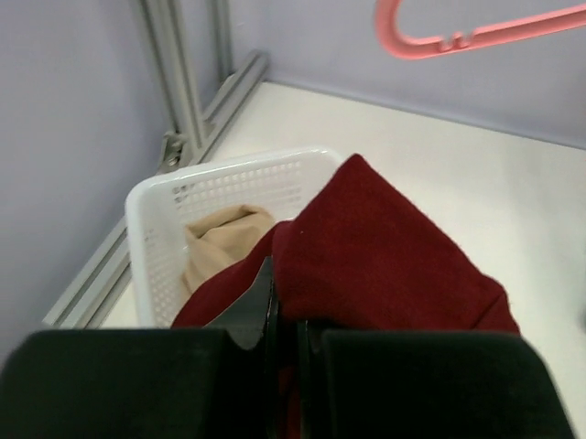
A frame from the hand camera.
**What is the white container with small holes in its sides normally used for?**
Holding or storing things

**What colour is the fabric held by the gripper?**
The fabric is dark red.

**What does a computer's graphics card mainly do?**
It processes and produces the images shown on the screen.

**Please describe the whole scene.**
A dark gripper is holding a piece of dark red fabric over a white surface. Behind it is a white plastic basket with tan cloth inside, and part of a pink plastic object shows at the top right. Grey panels and a metal frame stand around the surface.

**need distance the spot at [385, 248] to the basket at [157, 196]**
14.3 inches

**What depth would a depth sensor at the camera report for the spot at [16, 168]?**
12.4 inches

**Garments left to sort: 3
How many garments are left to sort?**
There are 3 garments left to sort.

